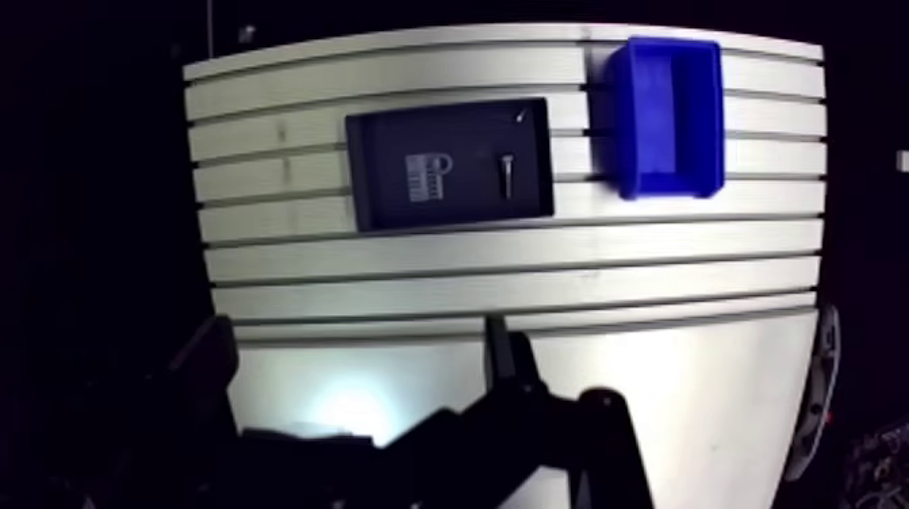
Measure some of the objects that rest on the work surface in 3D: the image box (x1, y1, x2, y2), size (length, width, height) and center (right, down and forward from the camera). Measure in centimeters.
1. blue plastic bin: [610, 38, 725, 199]; [16.5, 11.3, 7.3]; [22.2, -14.5, 50.4] cm
2. black shallow tray: [346, 99, 553, 230]; [20.8, 12.7, 3.0]; [-0.2, -9.5, 54.3] cm

